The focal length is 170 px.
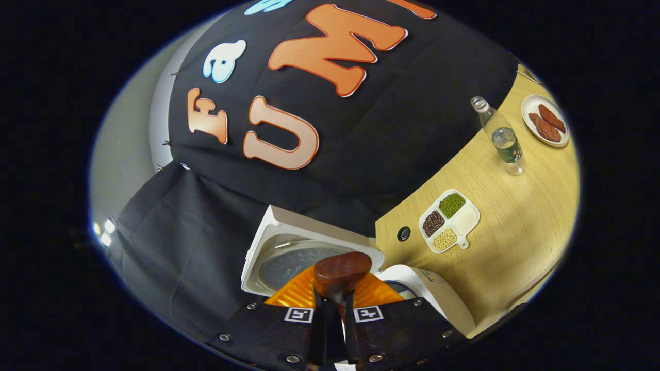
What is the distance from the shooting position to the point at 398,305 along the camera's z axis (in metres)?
0.060

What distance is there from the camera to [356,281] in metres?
0.081

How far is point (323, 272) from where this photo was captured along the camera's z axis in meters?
0.081

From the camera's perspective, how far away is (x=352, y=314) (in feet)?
0.199
